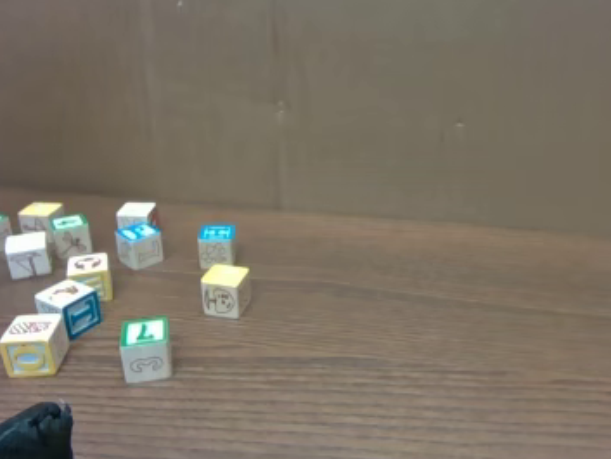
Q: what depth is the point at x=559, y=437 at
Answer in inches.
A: 13.0 inches.
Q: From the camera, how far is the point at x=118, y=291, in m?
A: 0.501 meters.
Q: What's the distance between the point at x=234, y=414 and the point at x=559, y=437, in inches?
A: 8.0 inches.
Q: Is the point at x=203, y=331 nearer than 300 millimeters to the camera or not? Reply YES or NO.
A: NO.
